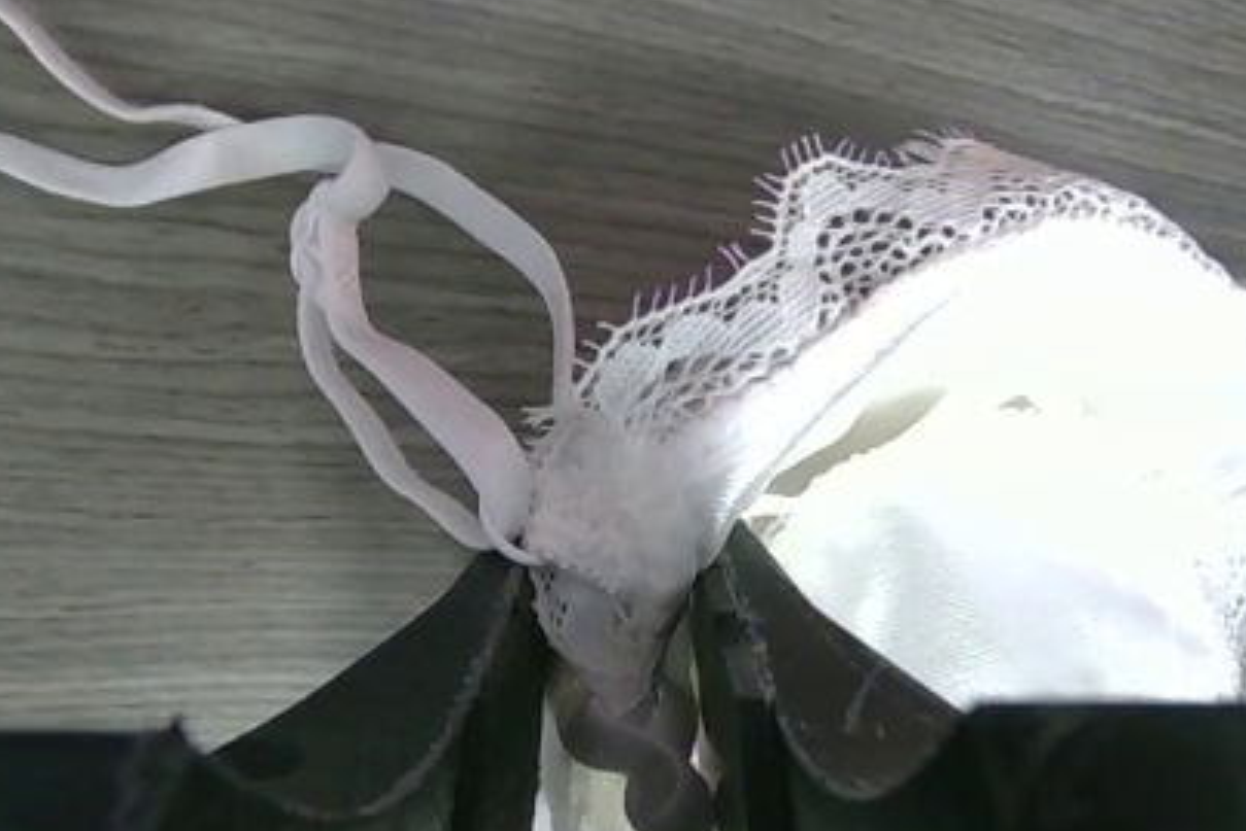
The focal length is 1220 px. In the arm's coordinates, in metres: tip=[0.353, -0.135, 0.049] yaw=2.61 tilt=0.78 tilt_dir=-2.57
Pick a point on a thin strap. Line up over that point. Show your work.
Thin strap: pixel (230, 152)
Going straight down, the gripper lands at: (537, 458)
Error right in the picture ≈ -0.040 m
Error up in the picture ≈ 0.045 m
Picture right, in the arm's axes = (cos(yaw), sin(yaw)) = (cos(2.61), sin(2.61)) = (-0.862, 0.507)
Picture up, in the arm's axes = (-sin(yaw), cos(yaw)) = (-0.507, -0.862)
Move = error right · picture right + error up · picture up = -0.040 · (-0.862, 0.507) + 0.045 · (-0.507, -0.862) = (0.012, -0.059) m
Goal = tip + move = (0.353, -0.135) + (0.012, -0.059) = (0.365, -0.194) m
Distance to move = √(0.012² + (-0.059)²) = 0.060 m
Already lined up (within 0.02 m)? 0.060 ≥ 0.02, so no
